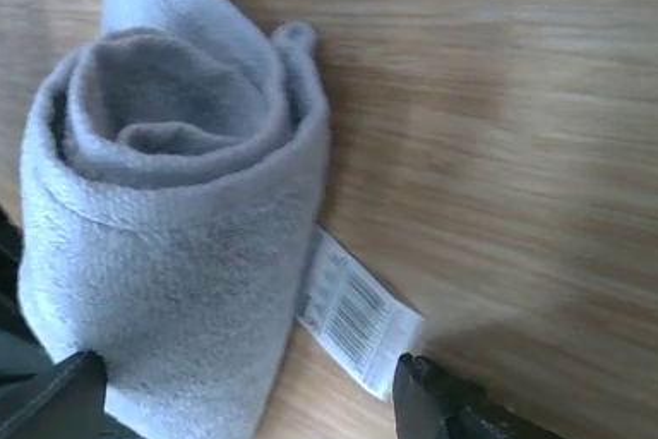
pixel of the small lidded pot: no small lidded pot visible
